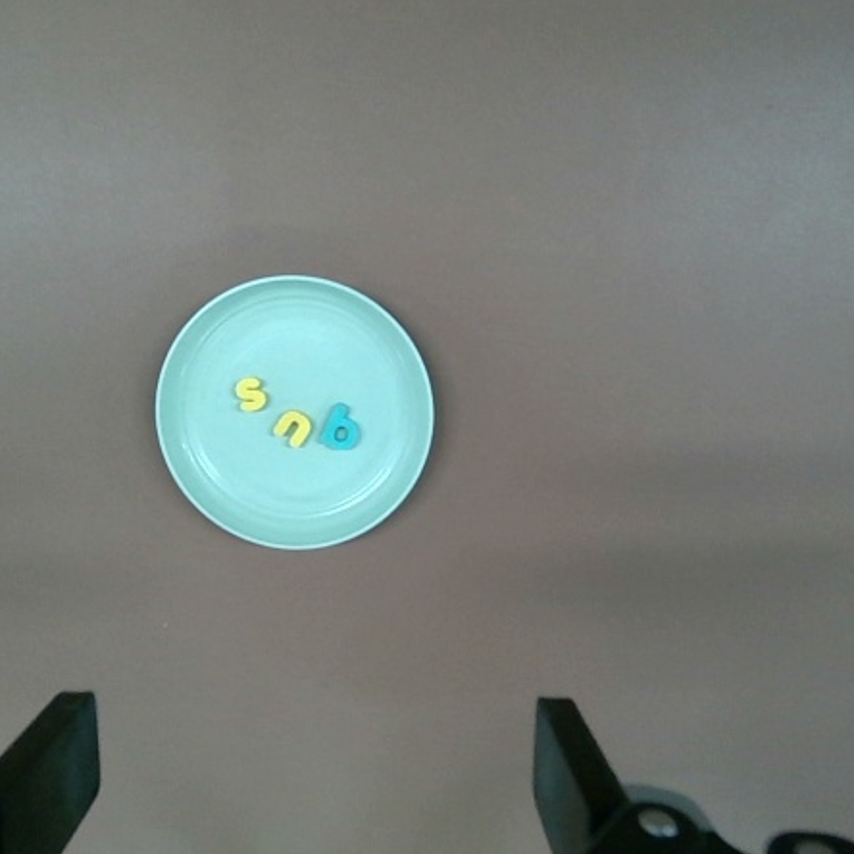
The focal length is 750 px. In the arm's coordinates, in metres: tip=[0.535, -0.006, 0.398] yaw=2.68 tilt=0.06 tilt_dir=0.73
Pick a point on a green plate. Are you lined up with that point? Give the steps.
Green plate: pixel (295, 326)
Going straight down, the gripper lands at: (364, 430)
Offset right in the picture: about -0.049 m
Offset up in the picture: about 0.077 m
Picture right, in the arm's axes = (cos(yaw), sin(yaw)) = (cos(2.68), sin(2.68)) = (-0.895, 0.445)
Picture up, in the arm's axes = (-sin(yaw), cos(yaw)) = (-0.445, -0.895)
Move = offset right * picture right + offset up * picture up = -0.049 * (-0.895, 0.445) + 0.077 * (-0.445, -0.895) = (0.010, -0.091) m
New position = tip + move = (0.535, -0.006) + (0.010, -0.091) = (0.545, -0.097) m
Distance to move = sqrt(0.010^2 + (-0.091)^2) = 0.092 m
Lined up (within 0.02 m)? 0.092 >= 0.02, so no
